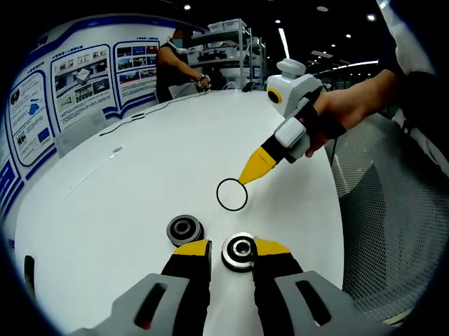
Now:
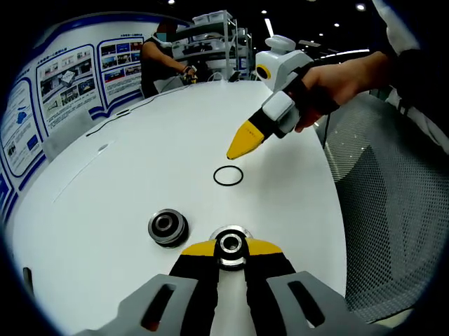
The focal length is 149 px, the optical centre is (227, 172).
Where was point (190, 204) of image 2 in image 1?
[205, 211]
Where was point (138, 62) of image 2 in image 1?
[153, 66]
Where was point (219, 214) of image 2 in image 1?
[232, 222]
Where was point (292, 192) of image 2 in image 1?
[298, 206]
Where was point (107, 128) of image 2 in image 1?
[121, 130]
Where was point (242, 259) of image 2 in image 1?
[251, 262]
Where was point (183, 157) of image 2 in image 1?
[199, 167]
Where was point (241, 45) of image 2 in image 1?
[255, 55]
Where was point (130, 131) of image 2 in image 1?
[145, 136]
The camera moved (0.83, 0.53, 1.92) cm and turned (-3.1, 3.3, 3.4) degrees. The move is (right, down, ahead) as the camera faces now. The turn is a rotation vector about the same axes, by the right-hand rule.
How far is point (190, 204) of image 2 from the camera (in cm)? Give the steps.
In image 1: (205, 211)
Lens distortion: small
Without the rotation = (205, 211) rotated by (3.1, -3.3, -3.4) degrees = (199, 204)
Parallax in x = 199 - 190 = 9 px, too small to triangulate
Depth by eye ≈ 18.2 cm
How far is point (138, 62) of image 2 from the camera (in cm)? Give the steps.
In image 1: (153, 66)
Lens distortion: too large to triangulate
Depth by eye ≈ 161.9 cm
